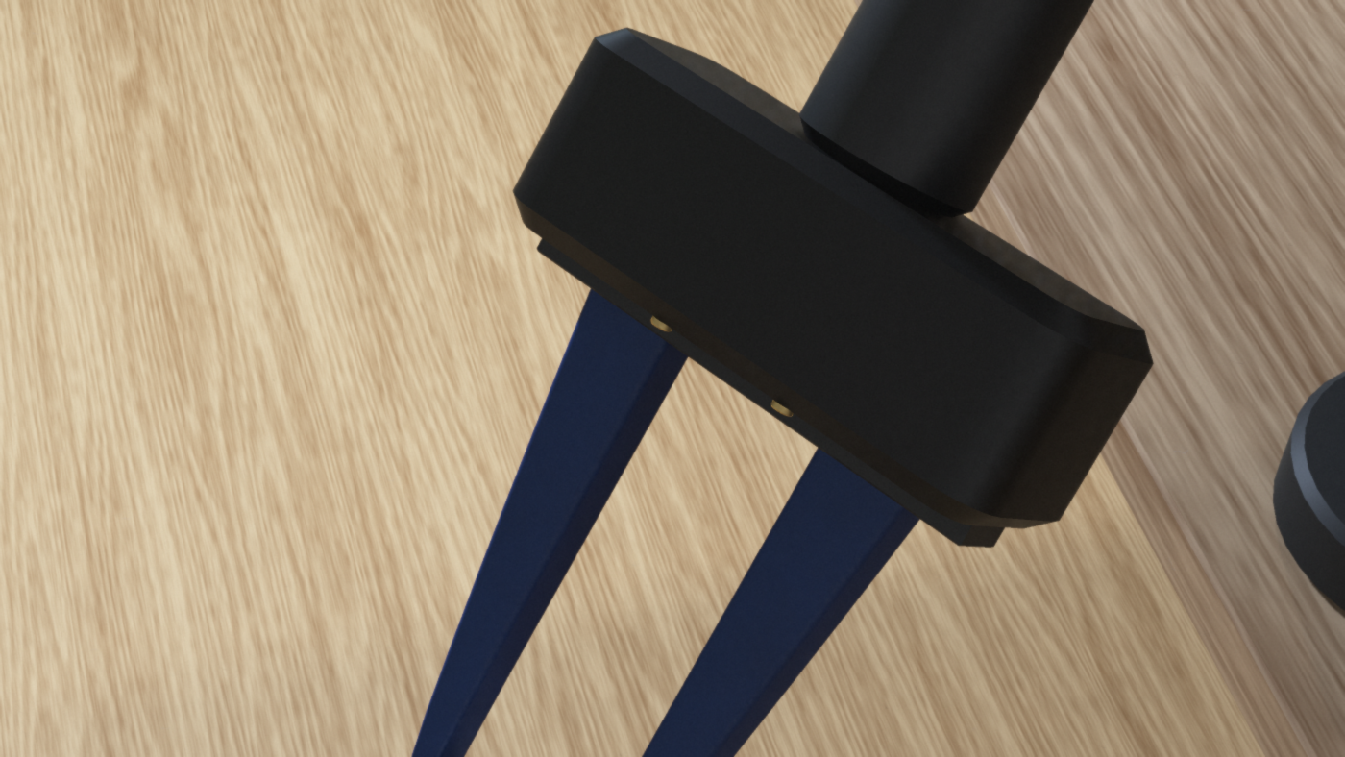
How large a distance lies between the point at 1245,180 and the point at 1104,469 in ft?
2.811

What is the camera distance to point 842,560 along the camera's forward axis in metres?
0.529

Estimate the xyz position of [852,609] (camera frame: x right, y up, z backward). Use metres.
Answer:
(0.129, -0.166, -1.853)

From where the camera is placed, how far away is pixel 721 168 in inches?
20.75

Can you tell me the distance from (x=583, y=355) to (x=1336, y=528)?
0.467m

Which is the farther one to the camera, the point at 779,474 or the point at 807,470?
the point at 779,474

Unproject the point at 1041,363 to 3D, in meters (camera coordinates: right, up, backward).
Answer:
(0.070, 0.003, -0.491)

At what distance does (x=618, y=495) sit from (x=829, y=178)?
4.601 feet

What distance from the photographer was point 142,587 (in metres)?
1.807

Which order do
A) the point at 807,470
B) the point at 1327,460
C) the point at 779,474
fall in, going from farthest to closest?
1. the point at 779,474
2. the point at 1327,460
3. the point at 807,470

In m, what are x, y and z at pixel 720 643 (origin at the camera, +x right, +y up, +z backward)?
(0.010, -0.056, -0.542)

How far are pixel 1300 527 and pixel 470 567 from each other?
37.99 inches

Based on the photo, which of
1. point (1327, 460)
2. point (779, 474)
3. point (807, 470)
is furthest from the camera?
point (779, 474)

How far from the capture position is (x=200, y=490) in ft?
6.156

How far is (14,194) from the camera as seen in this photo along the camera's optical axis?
208.5 cm

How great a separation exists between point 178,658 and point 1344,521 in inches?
40.01

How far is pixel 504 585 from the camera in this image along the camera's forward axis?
0.570 meters

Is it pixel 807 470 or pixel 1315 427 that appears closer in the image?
pixel 807 470

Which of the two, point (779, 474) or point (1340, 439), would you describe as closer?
point (1340, 439)

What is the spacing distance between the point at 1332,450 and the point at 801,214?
1.673 feet

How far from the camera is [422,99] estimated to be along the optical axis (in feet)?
7.281

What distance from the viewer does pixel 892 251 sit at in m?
0.506

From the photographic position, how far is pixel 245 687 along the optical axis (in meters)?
1.753
